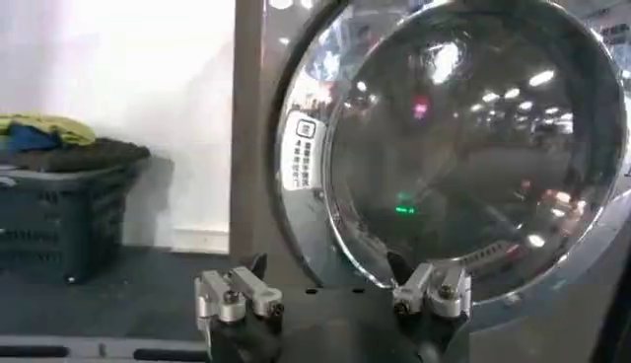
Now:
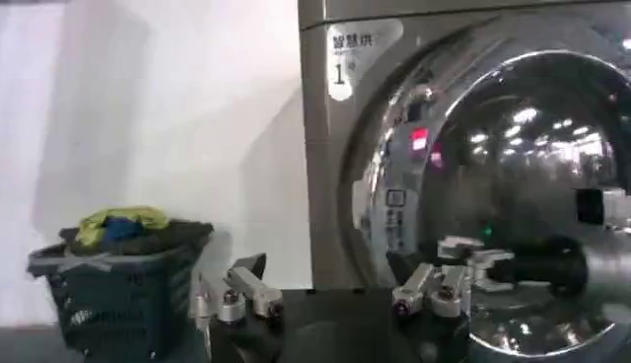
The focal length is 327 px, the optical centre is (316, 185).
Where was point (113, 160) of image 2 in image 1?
[30, 57]
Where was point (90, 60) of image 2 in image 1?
out of view
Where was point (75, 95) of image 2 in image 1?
out of view
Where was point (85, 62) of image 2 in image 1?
out of view
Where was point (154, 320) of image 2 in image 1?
[71, 243]
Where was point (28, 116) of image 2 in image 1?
out of view
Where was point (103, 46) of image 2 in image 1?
out of view
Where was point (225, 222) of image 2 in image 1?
[164, 148]
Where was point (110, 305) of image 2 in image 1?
[18, 223]
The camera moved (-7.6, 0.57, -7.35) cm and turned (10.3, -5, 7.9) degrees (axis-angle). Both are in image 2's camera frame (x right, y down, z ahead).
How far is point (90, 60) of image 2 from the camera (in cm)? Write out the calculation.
Match in image 1: out of view, so can't triangulate
Depth ≈ 116.3 cm
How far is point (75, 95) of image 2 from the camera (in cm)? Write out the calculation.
Match in image 1: out of view, so can't triangulate
Depth ≈ 117.5 cm
